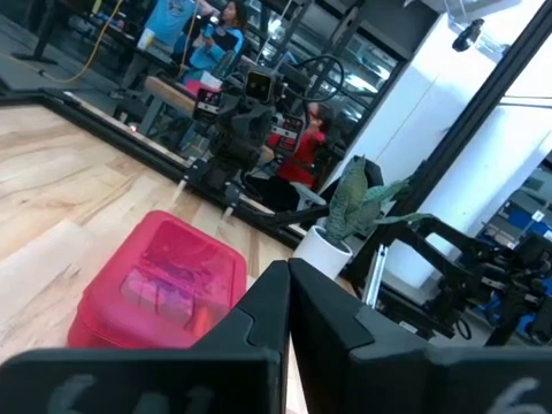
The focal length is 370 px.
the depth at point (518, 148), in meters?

3.882m

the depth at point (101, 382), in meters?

0.034m

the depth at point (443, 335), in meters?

0.882m

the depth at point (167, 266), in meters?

0.417m

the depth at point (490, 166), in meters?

3.947m

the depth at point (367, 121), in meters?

4.248m

